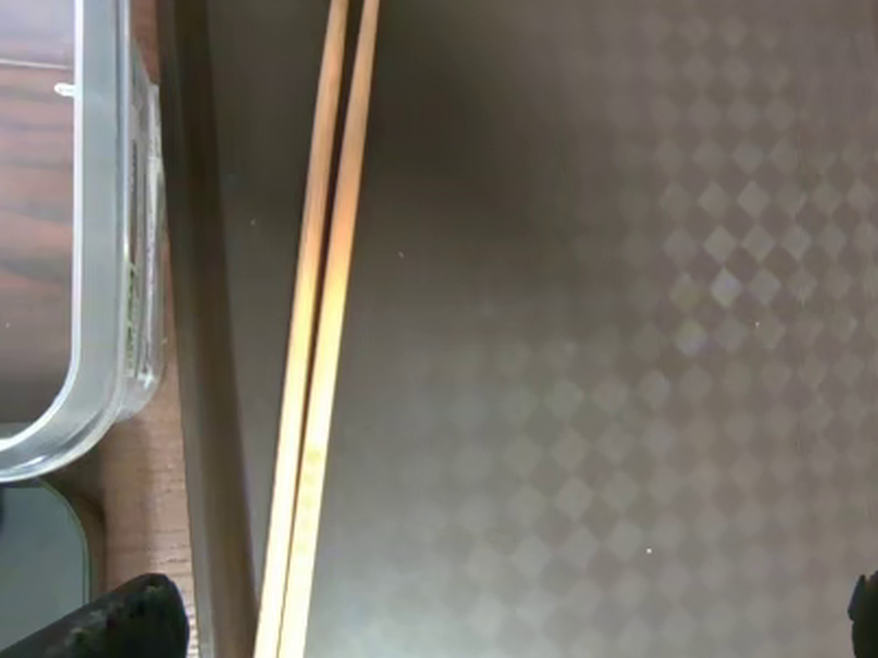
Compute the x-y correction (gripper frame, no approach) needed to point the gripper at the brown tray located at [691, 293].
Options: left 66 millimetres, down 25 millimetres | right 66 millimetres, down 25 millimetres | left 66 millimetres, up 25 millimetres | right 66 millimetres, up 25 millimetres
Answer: right 66 millimetres, down 25 millimetres
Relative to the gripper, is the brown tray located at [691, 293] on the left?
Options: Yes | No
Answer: No
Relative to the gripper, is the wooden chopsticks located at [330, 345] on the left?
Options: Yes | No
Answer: Yes
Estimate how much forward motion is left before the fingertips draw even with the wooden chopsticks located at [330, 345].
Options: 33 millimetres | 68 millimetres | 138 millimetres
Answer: 138 millimetres
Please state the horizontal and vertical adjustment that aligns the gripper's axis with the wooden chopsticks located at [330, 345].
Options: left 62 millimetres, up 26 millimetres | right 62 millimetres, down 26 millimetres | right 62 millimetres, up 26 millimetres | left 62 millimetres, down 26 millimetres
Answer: left 62 millimetres, down 26 millimetres
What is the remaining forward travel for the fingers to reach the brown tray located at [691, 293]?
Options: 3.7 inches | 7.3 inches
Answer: 7.3 inches
